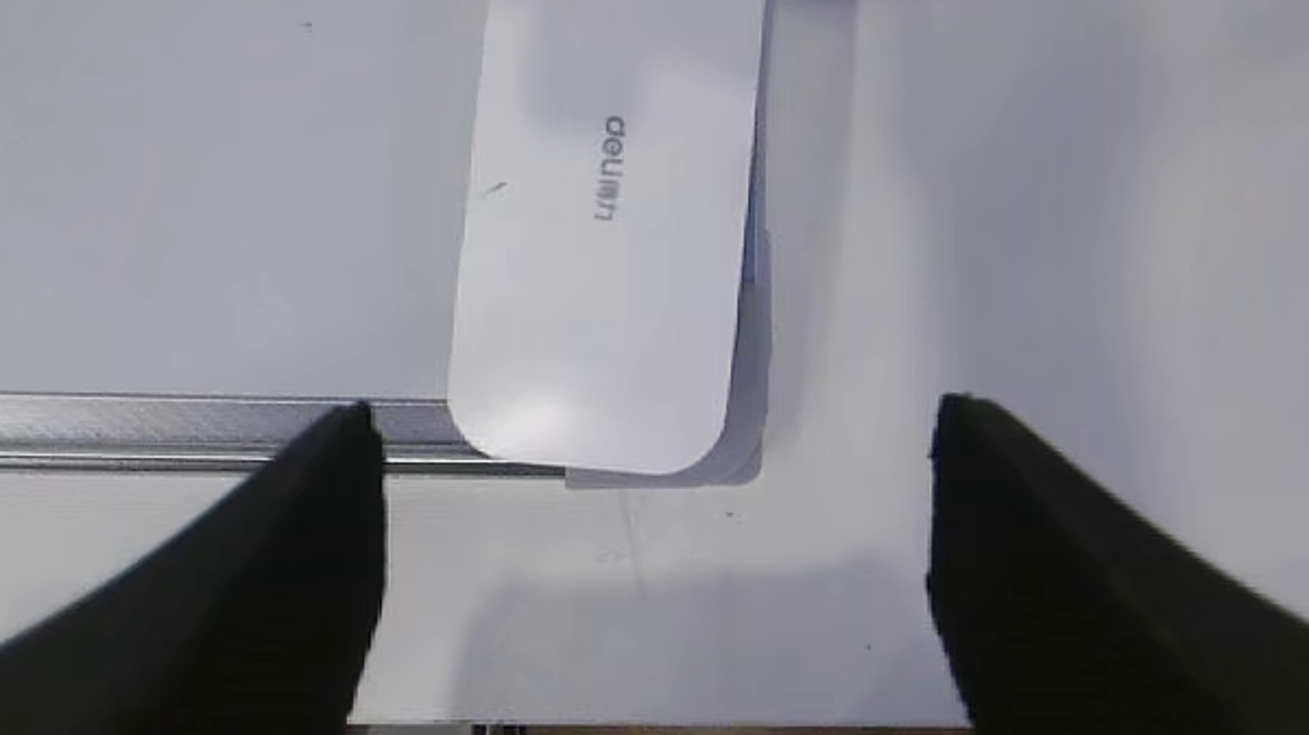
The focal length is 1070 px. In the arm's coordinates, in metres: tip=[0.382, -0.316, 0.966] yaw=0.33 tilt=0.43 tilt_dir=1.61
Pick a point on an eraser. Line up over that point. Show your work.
Eraser: pixel (607, 177)
Where the gripper would land: (577, 353)
Offset right in the image ≈ 0.007 m
Offset up in the image ≈ 0.039 m
Image right, in the arm's axes = (cos(yaw), sin(yaw)) = (cos(0.33), sin(0.33)) = (0.946, 0.324)
Image up, in the arm's axes = (-sin(yaw), cos(yaw)) = (-0.324, 0.946)
Move = offset right × image right + offset up × image up = 0.007 × (0.946, 0.324) + 0.039 × (-0.324, 0.946) = (-0.006, 0.039) m
New position = tip + move = (0.382, -0.316) + (-0.006, 0.039) = (0.376, -0.277) m
Length of the move = √((-0.006)² + 0.039²) = 0.039 m
Lined up to begin with (within 0.02 m)? 0.039 ≥ 0.02, so no
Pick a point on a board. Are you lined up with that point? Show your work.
Board: pixel (227, 88)
Where the gripper would land: (577, 353)
Offset right in the image ≈ -0.080 m
Offset up in the image ≈ 0.062 m
Image right, in the arm's axes = (cos(yaw), sin(yaw)) = (cos(0.33), sin(0.33)) = (0.946, 0.324)
Image up, in the arm's axes = (-sin(yaw), cos(yaw)) = (-0.324, 0.946)
Move = offset right × image right + offset up × image up = -0.080 × (0.946, 0.324) + 0.062 × (-0.324, 0.946) = (-0.096, 0.033) m
New position = tip + move = (0.382, -0.316) + (-0.096, 0.033) = (0.286, -0.283) m
Length of the move = √((-0.096)² + 0.033²) = 0.102 m
Lined up (within 0.02 m)? 0.102 ≥ 0.02, so no
